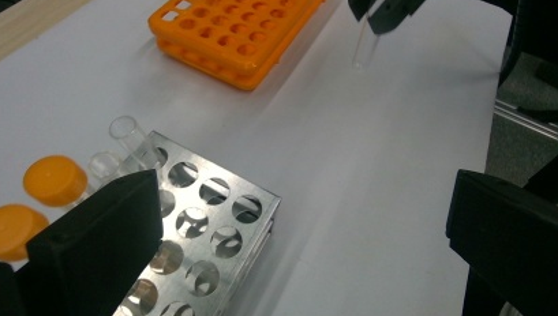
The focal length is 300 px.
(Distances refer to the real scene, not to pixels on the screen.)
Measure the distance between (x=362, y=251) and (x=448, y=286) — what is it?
0.075 metres

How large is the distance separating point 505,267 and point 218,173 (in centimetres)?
15.3

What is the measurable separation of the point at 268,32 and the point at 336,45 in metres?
0.109

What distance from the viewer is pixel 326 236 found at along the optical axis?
254 millimetres

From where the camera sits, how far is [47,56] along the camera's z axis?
1.045ft

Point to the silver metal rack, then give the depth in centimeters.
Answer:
[206,226], 17.3 centimeters

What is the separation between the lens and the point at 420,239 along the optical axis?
0.261 metres

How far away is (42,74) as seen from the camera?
30.7cm

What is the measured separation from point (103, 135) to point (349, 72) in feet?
0.893

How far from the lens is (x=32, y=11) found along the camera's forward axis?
0.379 meters

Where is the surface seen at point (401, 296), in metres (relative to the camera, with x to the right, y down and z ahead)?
(0.099, 0.111, 0.237)

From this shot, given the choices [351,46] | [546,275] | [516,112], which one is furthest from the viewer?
[516,112]

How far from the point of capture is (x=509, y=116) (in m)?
1.219

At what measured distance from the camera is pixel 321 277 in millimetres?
237

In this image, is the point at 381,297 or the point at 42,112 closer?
the point at 381,297

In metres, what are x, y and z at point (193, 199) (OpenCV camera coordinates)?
(-0.052, 0.025, 0.180)

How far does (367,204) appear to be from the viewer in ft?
0.893
